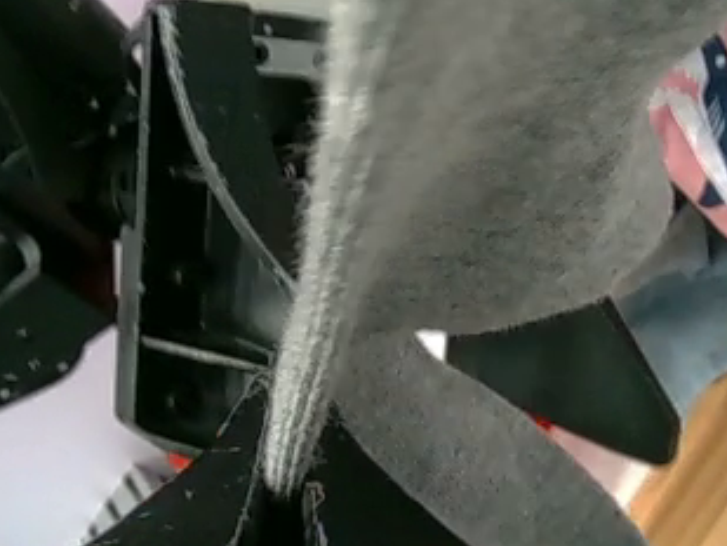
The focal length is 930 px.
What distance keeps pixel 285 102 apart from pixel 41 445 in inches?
26.36

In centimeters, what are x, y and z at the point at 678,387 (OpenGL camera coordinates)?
(15.5, -5.6, -46.5)

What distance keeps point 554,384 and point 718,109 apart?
0.586ft

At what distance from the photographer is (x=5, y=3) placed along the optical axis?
0.820 feet

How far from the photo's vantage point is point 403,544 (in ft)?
0.27

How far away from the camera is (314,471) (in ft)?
0.33

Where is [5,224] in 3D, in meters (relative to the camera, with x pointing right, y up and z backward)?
(-0.116, 0.016, -0.293)

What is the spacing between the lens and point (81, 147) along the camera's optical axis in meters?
0.28

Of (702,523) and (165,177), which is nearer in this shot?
(165,177)

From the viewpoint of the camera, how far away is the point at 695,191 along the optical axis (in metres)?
0.38

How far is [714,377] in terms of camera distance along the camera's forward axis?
1.485ft

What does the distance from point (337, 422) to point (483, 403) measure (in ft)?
0.12

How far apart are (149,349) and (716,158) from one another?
25.5cm

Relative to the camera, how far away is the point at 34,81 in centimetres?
26.4

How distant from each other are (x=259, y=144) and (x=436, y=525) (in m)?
0.12

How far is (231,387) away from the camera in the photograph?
0.696ft

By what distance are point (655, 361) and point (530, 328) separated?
9.89 inches

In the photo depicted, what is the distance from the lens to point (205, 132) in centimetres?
19.0

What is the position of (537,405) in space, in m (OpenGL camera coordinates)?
(0.046, -0.035, -0.248)
